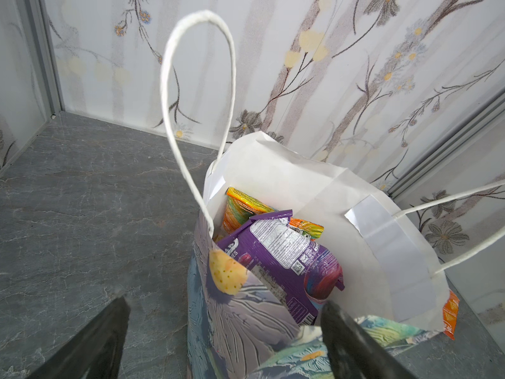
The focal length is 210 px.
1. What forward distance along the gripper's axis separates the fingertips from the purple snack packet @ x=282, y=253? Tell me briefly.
Roughly 12.6 cm ahead of the tips.
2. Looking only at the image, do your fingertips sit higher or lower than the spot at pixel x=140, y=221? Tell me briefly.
The fingertips are lower in the image.
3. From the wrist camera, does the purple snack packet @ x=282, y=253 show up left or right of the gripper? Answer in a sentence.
The answer is right.
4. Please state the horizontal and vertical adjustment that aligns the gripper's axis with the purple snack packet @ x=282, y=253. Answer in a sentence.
The gripper should go 6.9 cm to the right and 8.6 cm down.
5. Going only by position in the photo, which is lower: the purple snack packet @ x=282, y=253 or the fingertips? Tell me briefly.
In the photo, the fingertips appear lower than the purple snack packet @ x=282, y=253.
